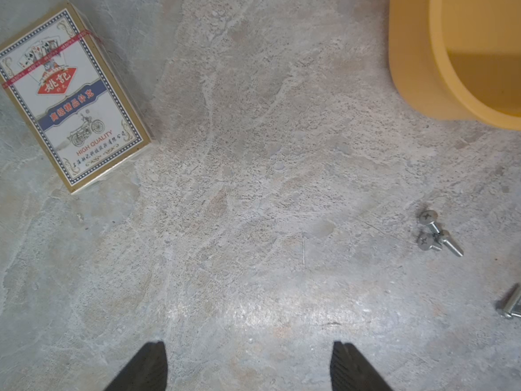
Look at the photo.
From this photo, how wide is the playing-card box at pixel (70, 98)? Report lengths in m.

About 0.057 metres

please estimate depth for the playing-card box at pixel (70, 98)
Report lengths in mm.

About 172 millimetres

